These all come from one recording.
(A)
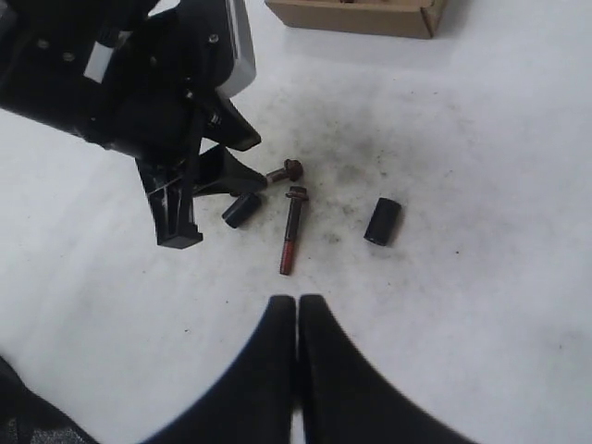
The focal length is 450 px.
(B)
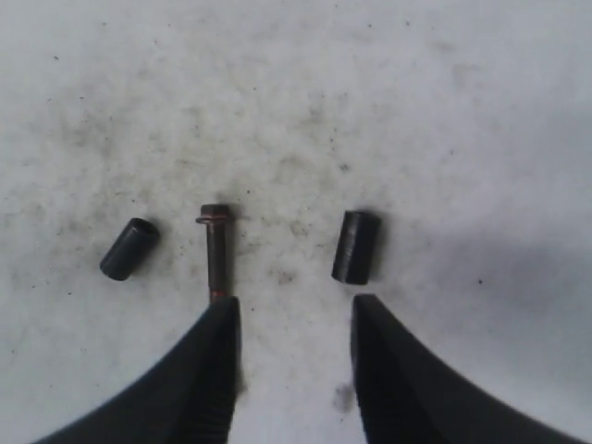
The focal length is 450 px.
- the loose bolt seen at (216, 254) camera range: 24cm
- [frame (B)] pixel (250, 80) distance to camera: 25cm
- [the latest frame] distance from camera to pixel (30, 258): 30cm
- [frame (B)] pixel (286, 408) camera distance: 24cm
